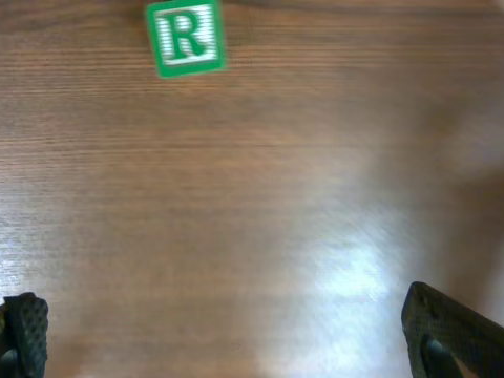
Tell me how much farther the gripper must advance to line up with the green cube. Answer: About 114 mm.
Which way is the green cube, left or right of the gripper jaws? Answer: Left.
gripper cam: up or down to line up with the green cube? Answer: Up.
